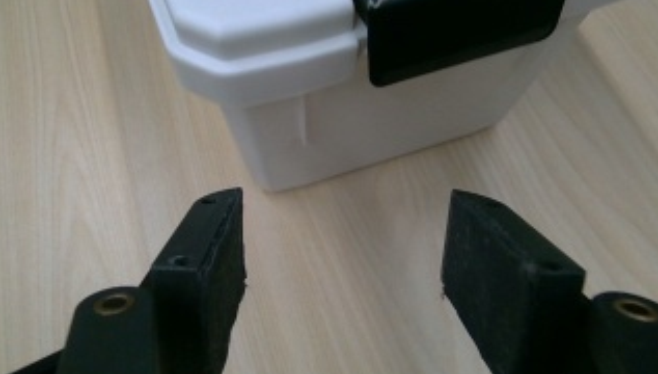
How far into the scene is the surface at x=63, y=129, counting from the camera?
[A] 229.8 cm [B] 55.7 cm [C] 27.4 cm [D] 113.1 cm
[C] 27.4 cm
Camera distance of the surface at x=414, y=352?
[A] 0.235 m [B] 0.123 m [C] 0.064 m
[A] 0.235 m
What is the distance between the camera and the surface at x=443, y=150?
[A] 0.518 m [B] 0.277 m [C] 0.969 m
[B] 0.277 m
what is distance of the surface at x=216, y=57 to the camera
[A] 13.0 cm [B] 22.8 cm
[A] 13.0 cm
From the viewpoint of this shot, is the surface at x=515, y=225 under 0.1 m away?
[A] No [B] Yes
[B] Yes
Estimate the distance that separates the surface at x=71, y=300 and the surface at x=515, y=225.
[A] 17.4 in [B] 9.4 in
[B] 9.4 in
